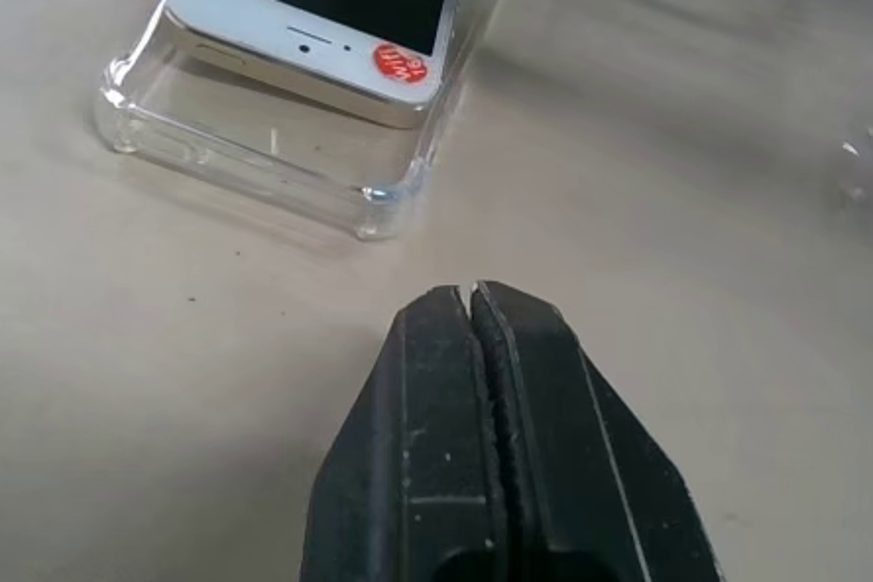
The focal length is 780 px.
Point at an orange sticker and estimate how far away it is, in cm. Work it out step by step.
Location: (400, 65)
Endpoints: (373, 53), (426, 76)
Size in the image = √((426 − 373)² + (76 − 53)²) = 58 px
Actual size ≈ 1.1 cm
Depth = focal length × actual size / size in the image = 780 × 1.1 / 58 = 14.8 cm
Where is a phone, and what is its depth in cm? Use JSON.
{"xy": [264, 6], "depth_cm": 14.9}
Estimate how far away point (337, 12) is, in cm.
15.3
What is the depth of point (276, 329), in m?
0.117
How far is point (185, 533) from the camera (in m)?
0.097
